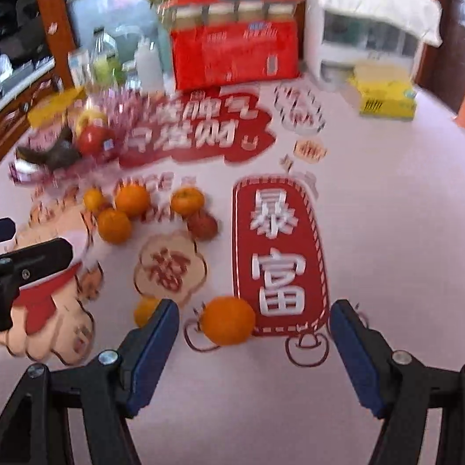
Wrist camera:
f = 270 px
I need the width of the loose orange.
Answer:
4.5 centimetres
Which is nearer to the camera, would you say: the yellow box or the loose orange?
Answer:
the loose orange
